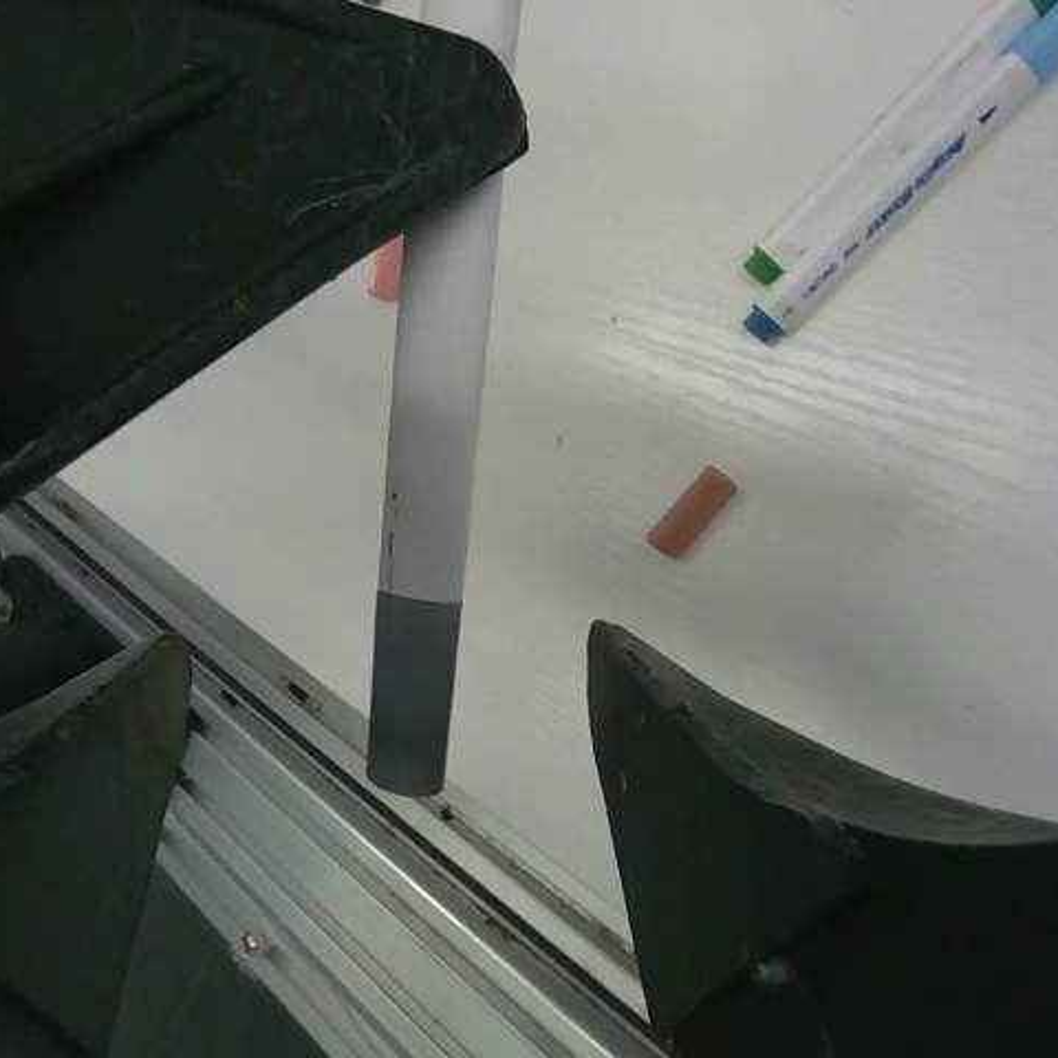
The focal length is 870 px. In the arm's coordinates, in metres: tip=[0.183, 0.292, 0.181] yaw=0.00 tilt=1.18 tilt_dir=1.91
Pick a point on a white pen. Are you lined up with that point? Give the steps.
White pen: pixel (1056, 38)
Where the gripper would land if lowered straight down: (385, 647)
Gap right in the image ~ 0.106 m
Gap up in the image ~ 0.155 m
Image right, in the arm's axes = (cos(yaw), sin(yaw)) = (cos(0.00), sin(0.00)) = (1.000, 0.000)
Image up, in the arm's axes = (-sin(yaw), cos(yaw)) = (0.000, 1.000)
Move = gap right * image right + gap up * image up = 0.106 * (1.000, 0.000) + 0.155 * (0.000, 1.000) = (0.106, 0.155) m
Target = tip + move = (0.183, 0.292) + (0.106, 0.155) = (0.289, 0.447) m
Distance to move = sqrt(0.106**2 + 0.155**2) = 0.188 m
Lined up (within 0.02 m)? 0.188 >= 0.02, so no
